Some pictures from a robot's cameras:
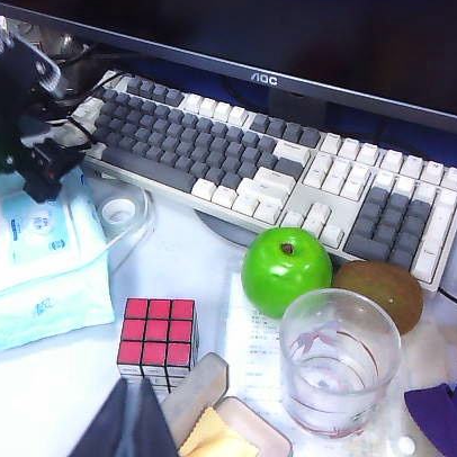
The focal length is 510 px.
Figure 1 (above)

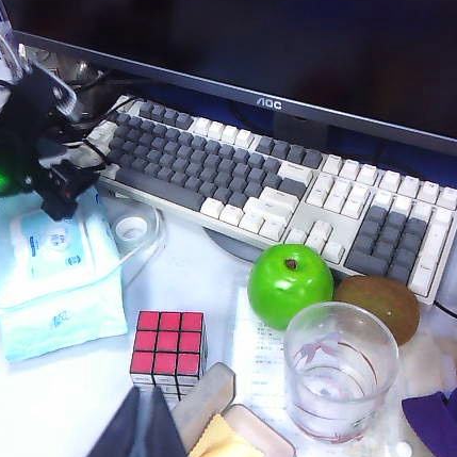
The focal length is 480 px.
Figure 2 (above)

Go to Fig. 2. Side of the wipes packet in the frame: left.
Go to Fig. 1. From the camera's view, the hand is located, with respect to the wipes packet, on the right.
